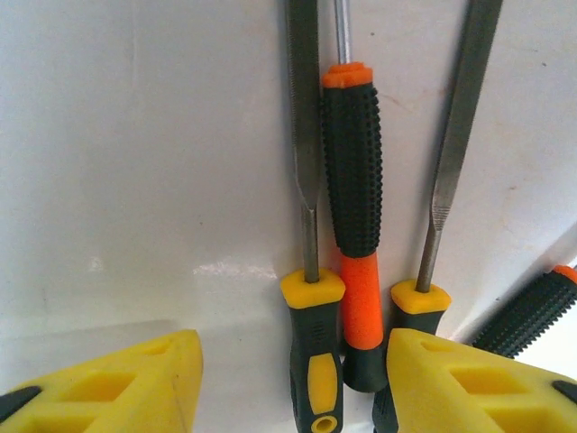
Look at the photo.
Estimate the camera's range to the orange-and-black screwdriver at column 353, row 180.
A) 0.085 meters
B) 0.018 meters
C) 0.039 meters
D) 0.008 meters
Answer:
A
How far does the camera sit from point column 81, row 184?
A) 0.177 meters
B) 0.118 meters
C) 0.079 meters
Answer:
C
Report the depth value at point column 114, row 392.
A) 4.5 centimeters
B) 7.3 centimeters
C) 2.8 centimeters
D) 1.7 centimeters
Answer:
B
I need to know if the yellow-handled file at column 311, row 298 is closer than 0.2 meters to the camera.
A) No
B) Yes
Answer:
B
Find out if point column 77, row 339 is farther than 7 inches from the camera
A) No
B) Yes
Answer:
A
